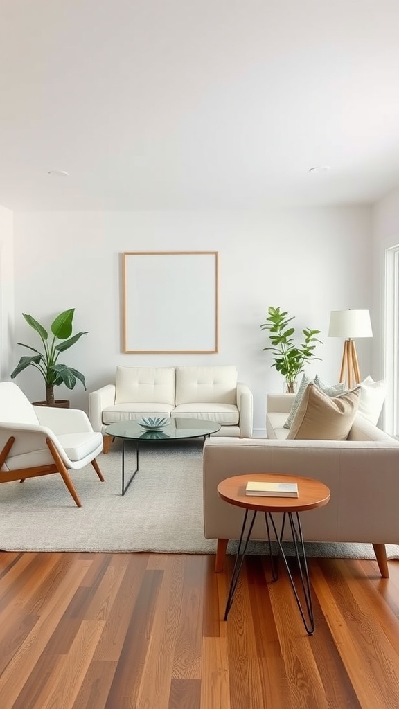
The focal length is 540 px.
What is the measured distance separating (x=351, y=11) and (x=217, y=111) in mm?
1188

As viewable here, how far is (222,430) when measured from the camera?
502cm

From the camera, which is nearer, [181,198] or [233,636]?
[233,636]

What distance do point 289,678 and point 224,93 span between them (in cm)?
283

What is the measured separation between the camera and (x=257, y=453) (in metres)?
2.56

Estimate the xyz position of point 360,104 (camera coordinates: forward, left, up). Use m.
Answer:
(3.17, -0.95, 1.47)

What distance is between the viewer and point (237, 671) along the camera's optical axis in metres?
1.82

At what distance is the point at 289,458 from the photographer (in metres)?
2.54

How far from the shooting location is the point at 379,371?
222 inches

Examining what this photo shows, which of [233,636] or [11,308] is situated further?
[11,308]

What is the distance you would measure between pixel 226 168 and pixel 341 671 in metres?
3.75

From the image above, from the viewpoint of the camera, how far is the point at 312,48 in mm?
2512

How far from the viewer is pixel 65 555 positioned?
2.79m

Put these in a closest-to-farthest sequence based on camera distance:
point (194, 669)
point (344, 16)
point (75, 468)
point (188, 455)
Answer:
point (194, 669) → point (344, 16) → point (75, 468) → point (188, 455)

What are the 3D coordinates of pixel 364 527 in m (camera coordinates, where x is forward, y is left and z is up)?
(2.50, -0.76, -0.80)

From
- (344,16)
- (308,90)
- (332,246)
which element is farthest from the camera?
(332,246)

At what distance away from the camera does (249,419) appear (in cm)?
507

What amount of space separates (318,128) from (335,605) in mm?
2878

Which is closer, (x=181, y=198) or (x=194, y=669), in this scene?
(x=194, y=669)

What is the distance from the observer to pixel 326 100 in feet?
10.2

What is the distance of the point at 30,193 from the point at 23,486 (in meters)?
2.82

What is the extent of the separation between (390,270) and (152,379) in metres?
2.69

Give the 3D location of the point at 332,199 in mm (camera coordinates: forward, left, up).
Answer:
(5543, -1373, 1601)
